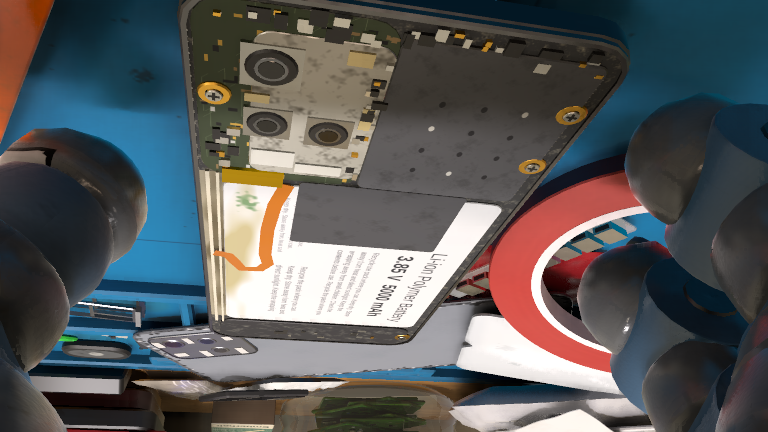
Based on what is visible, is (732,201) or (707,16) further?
(707,16)

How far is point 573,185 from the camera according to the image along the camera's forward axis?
0.493 feet

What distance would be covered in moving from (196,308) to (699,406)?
17.9cm

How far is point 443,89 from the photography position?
106 millimetres

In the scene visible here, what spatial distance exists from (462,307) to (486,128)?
4.45 inches

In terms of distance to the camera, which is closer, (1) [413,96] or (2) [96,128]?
(1) [413,96]

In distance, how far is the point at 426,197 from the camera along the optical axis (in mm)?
137

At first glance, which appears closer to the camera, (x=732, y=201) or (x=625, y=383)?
(x=732, y=201)

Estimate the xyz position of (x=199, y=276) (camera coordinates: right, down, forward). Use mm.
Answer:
(-60, 20, 207)

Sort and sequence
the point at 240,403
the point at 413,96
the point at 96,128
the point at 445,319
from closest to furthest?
the point at 413,96
the point at 96,128
the point at 445,319
the point at 240,403

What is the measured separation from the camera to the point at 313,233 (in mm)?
152

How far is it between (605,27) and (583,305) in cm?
5.0

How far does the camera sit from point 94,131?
0.138 m

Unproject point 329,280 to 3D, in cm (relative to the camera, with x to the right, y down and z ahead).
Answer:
(-1.5, 1.8, 17.8)

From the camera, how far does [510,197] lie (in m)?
0.138

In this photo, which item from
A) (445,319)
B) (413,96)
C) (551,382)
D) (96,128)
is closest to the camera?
(413,96)

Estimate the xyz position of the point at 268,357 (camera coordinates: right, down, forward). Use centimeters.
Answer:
(-4.8, 5.9, 26.6)

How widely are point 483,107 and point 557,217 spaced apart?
58 millimetres

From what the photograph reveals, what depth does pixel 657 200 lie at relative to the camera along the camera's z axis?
0.323 ft

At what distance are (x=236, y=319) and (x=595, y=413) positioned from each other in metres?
0.164

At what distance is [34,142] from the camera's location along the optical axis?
0.100 meters

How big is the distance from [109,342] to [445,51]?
219mm

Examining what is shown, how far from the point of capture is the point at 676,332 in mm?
102
